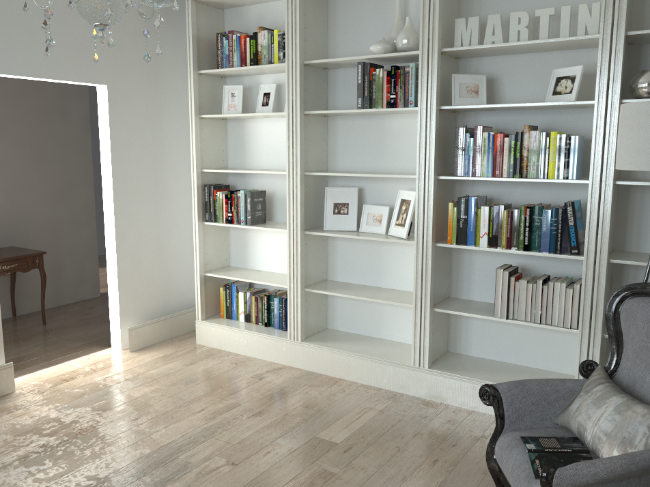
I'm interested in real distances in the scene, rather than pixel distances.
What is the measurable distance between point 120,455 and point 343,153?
2437 mm

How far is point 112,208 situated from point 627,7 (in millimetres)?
3567

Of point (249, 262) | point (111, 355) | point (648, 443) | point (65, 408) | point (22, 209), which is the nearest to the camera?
point (648, 443)

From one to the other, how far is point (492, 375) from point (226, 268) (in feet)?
7.67

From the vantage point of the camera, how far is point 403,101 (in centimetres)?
368

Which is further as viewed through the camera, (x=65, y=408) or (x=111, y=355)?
(x=111, y=355)

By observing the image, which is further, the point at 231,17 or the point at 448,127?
the point at 231,17

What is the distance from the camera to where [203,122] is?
468cm

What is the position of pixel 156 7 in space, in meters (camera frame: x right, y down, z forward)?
(-0.59, -0.82, 2.11)

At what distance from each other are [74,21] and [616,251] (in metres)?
3.77

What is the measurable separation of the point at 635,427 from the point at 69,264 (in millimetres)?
5425

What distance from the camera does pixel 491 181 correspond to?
3777 mm

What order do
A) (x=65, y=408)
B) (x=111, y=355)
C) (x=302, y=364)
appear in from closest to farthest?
(x=65, y=408) → (x=302, y=364) → (x=111, y=355)

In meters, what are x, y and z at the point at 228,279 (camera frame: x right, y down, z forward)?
(-0.81, 0.31, 5.08)

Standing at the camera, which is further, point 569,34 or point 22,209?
point 22,209

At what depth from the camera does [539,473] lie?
2.14m

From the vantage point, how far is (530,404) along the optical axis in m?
2.51

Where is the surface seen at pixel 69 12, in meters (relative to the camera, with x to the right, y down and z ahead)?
(-1.72, -1.56, 4.11)

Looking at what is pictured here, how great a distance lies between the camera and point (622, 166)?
2.48m

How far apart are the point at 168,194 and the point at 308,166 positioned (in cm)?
140

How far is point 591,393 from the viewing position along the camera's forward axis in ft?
7.64

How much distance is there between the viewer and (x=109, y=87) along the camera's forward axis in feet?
14.5

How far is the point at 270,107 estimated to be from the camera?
14.7 ft
